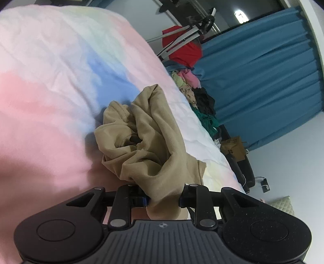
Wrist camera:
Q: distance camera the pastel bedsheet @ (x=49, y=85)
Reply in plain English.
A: Looks like 16.8 cm.
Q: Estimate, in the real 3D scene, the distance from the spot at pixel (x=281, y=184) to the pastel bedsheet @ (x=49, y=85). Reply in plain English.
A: Looks like 205.4 cm.
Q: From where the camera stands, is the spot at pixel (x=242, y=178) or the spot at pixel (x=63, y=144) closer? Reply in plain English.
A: It looks like the spot at pixel (x=63, y=144) is nearer.
